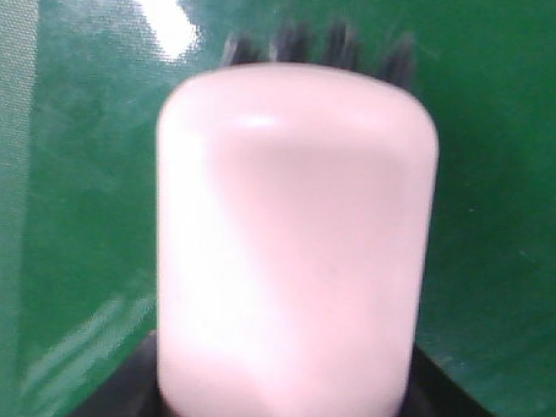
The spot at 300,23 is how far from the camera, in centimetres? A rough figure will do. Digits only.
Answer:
20
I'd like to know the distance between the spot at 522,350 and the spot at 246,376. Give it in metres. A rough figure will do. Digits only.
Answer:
0.17
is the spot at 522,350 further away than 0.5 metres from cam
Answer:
No
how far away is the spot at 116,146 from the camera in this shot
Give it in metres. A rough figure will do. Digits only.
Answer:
0.22
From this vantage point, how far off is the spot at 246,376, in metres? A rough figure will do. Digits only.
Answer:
0.09
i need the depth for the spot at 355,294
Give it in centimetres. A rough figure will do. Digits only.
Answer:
9
